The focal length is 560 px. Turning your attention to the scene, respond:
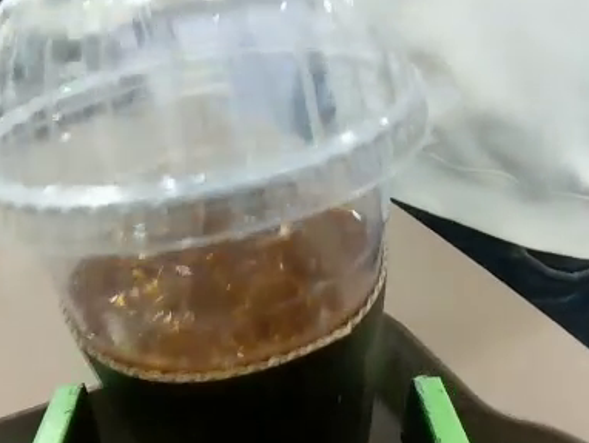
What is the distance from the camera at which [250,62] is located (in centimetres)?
7.9

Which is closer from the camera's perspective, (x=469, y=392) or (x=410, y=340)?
(x=469, y=392)

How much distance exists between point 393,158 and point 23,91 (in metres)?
0.061

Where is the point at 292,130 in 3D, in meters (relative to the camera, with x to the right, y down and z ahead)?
(0.000, -0.013, 0.080)

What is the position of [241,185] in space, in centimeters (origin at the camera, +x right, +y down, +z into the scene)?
(-0.7, -0.5, 7.7)

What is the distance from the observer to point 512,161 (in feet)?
1.272

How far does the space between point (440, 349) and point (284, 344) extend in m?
0.172

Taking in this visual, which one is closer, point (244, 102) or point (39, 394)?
point (244, 102)

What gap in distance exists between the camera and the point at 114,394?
0.109m

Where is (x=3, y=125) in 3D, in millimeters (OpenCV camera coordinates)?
(-47, -16, 82)

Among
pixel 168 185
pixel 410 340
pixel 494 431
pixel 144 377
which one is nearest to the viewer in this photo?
pixel 168 185

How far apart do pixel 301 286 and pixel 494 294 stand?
212 mm

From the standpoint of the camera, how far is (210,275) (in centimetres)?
8.7

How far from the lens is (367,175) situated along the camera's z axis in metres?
0.085

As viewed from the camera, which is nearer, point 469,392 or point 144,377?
point 144,377

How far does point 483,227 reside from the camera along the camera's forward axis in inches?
17.12

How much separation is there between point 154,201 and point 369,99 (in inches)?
1.45

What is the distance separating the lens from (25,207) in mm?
78

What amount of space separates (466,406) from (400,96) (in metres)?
0.140

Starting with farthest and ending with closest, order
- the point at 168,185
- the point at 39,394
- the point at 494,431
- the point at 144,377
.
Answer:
the point at 39,394
the point at 494,431
the point at 144,377
the point at 168,185

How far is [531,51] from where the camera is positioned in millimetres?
337

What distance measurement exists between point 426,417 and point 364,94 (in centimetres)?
7.2

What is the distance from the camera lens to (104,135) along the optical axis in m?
0.078
